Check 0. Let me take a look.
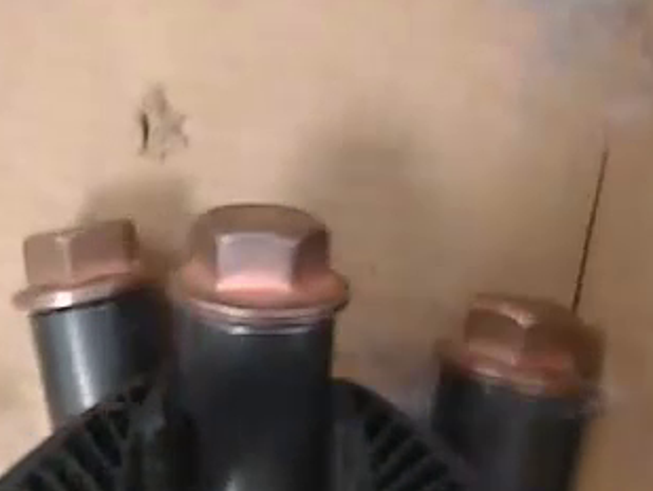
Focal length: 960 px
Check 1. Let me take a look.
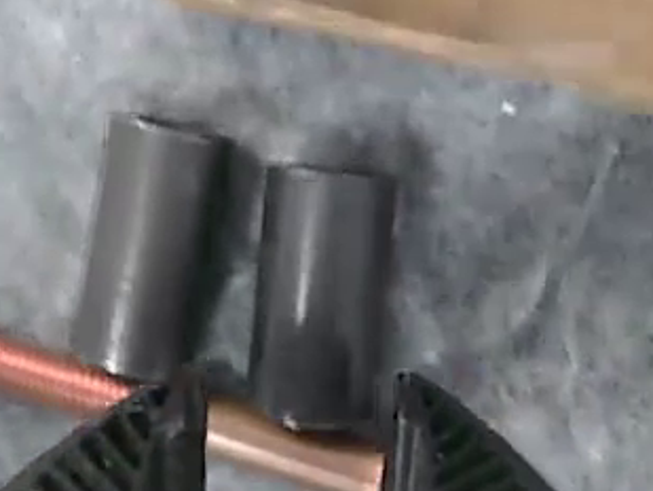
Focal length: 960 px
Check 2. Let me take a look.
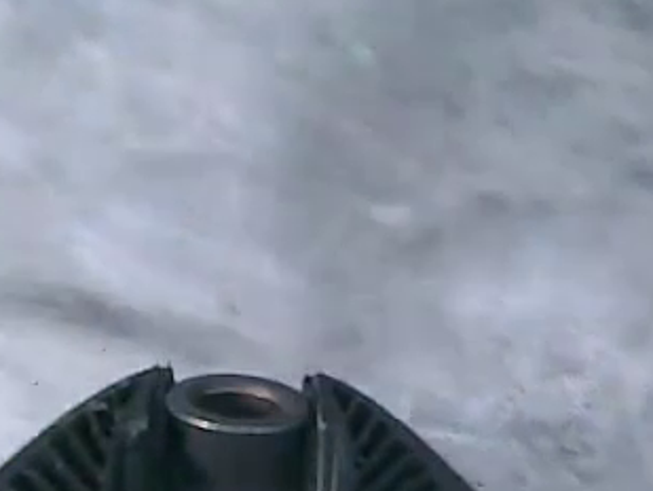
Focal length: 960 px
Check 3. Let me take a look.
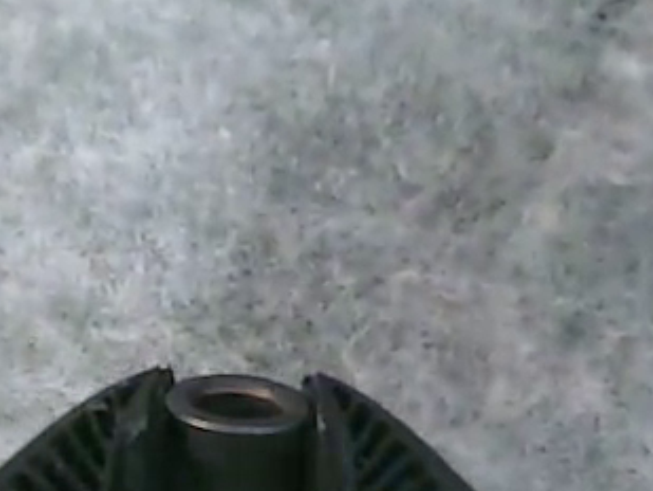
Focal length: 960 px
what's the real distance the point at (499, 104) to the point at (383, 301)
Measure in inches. 1.3in
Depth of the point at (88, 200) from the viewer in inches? 5.3in
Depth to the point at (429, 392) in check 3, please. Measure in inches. 5.6in
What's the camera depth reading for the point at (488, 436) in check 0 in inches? 5.8in
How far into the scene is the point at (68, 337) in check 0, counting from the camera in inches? 5.8in
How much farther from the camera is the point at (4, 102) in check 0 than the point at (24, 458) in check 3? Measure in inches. 2.3in
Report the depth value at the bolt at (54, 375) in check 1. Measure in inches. 6.1in
